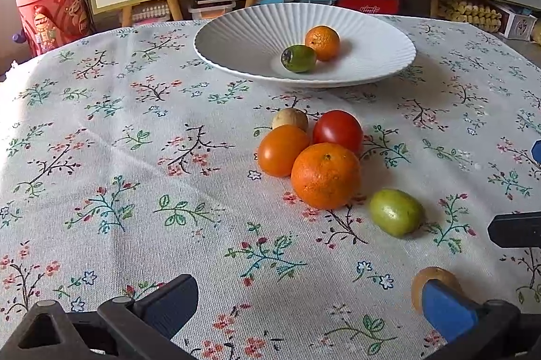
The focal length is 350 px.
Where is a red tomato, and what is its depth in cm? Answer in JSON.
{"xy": [338, 132], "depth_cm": 22.3}
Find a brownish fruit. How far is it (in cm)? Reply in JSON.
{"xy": [289, 119], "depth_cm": 23.8}
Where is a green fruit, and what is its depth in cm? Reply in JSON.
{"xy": [298, 58], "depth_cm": 30.2}
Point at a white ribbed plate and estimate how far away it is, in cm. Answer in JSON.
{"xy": [236, 33], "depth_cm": 32.7}
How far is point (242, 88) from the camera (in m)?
0.301
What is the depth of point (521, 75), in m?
0.410
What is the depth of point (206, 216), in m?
0.199
